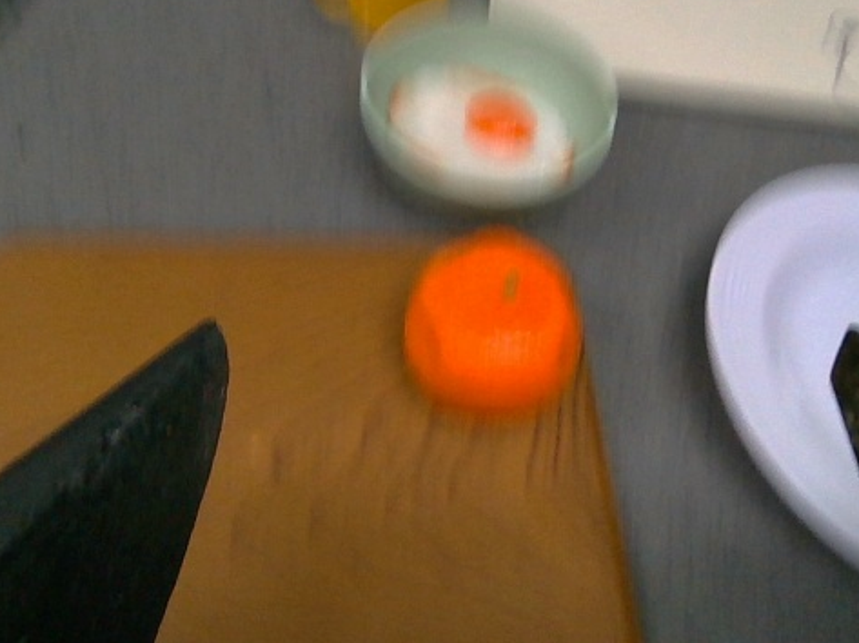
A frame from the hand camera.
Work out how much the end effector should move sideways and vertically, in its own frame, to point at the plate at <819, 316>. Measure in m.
right: 0.181 m, then down: 0.166 m
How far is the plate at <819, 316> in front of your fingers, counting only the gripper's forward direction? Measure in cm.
22.2 cm
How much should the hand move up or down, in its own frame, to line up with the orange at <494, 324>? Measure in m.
down: 0.111 m
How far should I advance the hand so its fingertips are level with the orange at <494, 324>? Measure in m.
0.147 m
